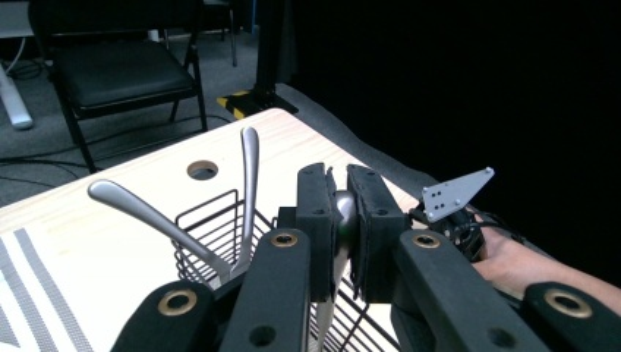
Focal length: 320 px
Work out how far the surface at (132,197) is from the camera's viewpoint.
That's 247mm.
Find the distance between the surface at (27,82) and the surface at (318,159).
approx 1935mm
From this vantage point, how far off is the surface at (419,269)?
The surface at (419,269) sits about 63mm away.
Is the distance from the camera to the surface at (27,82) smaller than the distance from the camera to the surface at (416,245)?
no
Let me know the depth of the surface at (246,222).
Approximately 300mm.
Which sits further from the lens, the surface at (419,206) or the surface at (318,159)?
The surface at (318,159) lies farther out.
